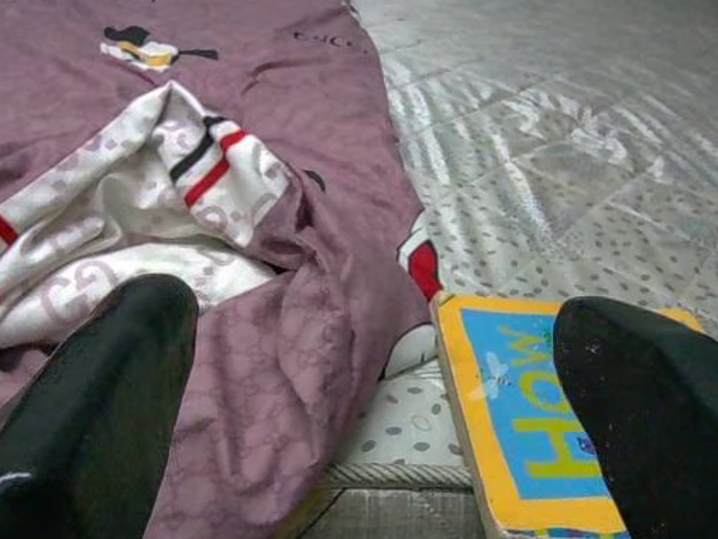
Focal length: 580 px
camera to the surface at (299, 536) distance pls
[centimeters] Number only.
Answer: 28
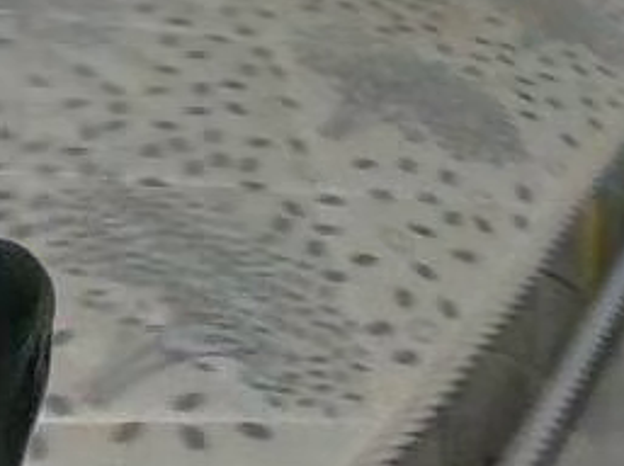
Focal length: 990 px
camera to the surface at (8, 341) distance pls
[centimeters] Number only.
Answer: 9
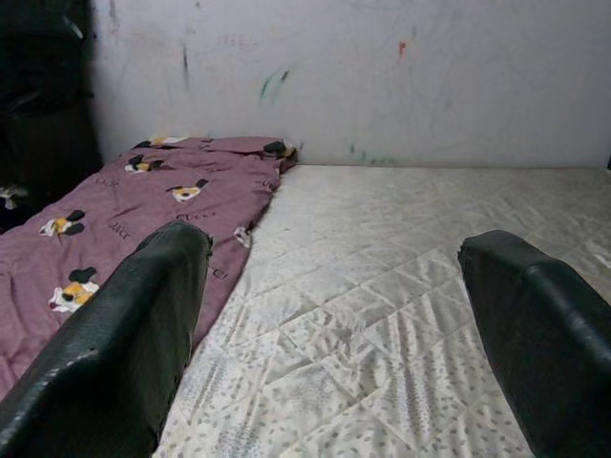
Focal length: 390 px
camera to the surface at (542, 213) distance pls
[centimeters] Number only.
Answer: 103
